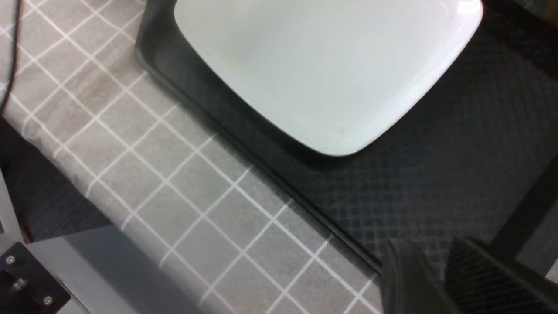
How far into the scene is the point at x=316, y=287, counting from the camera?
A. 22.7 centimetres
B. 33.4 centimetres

B. 33.4 centimetres

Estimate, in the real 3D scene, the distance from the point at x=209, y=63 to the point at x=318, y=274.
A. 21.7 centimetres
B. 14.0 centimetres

A. 21.7 centimetres

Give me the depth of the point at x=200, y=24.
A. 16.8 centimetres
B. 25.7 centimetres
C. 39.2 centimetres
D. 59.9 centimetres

C. 39.2 centimetres

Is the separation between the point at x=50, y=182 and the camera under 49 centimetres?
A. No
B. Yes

A. No

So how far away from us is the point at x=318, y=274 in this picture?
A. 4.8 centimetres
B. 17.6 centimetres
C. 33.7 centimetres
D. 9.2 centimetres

C. 33.7 centimetres

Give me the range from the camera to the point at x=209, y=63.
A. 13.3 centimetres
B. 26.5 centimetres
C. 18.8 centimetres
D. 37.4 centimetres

D. 37.4 centimetres

